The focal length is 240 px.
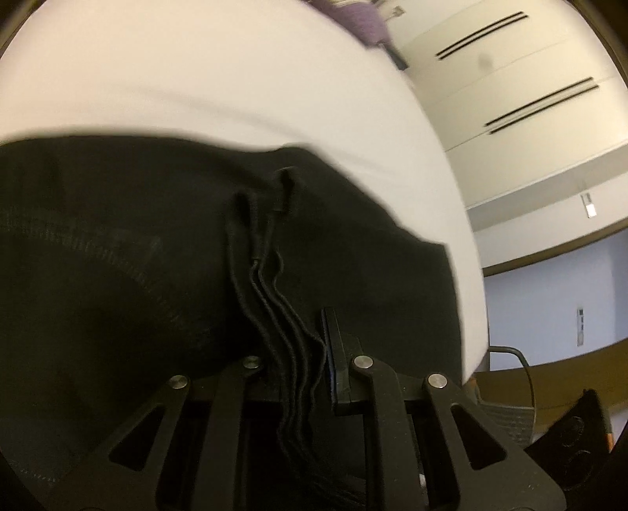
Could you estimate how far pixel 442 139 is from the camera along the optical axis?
1.425 metres

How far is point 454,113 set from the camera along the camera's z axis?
1321mm

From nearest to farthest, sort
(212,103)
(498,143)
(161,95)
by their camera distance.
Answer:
(161,95)
(212,103)
(498,143)

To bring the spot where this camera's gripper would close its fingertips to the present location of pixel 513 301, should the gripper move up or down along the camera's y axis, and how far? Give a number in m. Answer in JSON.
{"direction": "down", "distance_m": 0.331}

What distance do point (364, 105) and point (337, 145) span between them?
0.178 metres

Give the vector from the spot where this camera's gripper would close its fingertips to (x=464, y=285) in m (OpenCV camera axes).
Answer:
(0.318, 0.023, 0.287)

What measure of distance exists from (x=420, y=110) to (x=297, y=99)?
69.6 centimetres

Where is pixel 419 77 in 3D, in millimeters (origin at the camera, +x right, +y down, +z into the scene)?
(959, -1541, 1502)

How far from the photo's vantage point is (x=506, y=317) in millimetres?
1470

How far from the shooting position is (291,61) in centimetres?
25.8

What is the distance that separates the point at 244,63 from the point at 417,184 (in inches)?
12.94

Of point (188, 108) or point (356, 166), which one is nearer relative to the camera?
point (188, 108)

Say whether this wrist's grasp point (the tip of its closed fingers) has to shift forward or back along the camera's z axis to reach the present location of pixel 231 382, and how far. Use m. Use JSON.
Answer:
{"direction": "back", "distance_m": 0.066}

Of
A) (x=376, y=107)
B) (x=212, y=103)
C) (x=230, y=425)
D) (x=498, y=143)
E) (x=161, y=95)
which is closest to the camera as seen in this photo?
(x=230, y=425)

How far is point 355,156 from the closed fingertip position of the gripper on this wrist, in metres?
0.218

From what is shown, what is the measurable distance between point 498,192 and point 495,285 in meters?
0.852

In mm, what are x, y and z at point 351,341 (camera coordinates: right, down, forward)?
(18, 34, 93)

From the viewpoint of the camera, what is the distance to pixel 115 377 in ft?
0.219

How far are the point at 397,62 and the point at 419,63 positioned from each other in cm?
30.4

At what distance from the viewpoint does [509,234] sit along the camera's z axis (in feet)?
4.254

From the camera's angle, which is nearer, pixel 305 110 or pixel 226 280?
pixel 226 280

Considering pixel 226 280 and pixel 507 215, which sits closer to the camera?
pixel 226 280

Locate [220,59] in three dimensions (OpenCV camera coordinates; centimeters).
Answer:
(-9.3, -20.9, 18.1)

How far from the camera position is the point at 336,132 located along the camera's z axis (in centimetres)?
26.3

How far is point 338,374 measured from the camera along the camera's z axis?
74mm

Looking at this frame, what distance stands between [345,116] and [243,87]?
155 mm

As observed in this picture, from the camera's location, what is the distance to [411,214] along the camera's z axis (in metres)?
0.323
